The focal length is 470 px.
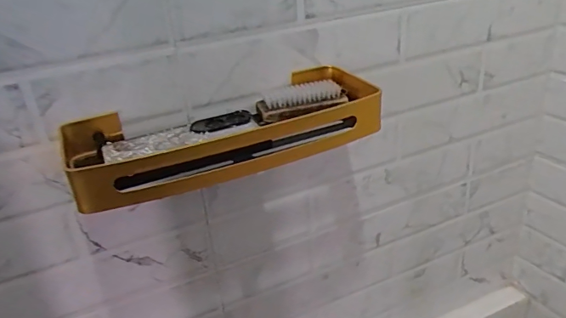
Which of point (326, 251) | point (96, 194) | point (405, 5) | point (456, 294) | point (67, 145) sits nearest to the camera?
point (96, 194)

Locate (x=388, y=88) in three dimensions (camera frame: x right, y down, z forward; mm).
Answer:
(147, -98, 659)

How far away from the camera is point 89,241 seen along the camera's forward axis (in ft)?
1.81

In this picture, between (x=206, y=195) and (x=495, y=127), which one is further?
(x=495, y=127)

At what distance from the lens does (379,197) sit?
28.63 inches

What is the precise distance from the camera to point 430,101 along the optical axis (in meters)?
0.70

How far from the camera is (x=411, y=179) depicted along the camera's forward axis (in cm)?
74.4

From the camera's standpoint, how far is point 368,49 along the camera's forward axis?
0.62 m

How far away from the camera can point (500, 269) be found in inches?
37.55

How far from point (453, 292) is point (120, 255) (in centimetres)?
64.0

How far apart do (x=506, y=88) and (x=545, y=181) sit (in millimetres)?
206

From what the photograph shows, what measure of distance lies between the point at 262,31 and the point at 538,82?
50.6cm

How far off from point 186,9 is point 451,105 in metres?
0.43

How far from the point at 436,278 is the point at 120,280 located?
22.24 inches

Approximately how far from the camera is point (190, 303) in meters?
0.65

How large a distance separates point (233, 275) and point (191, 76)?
11.26 inches

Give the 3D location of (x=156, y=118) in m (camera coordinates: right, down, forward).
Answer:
(-0.140, -0.045, 0.525)

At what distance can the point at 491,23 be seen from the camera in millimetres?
687

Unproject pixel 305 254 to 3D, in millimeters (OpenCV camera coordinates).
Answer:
(34, 143, 707)

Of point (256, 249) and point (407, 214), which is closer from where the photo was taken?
point (256, 249)

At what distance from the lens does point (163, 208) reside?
57.1cm

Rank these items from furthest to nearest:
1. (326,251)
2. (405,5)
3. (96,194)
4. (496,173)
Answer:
(496,173) → (326,251) → (405,5) → (96,194)

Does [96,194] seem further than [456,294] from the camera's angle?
No
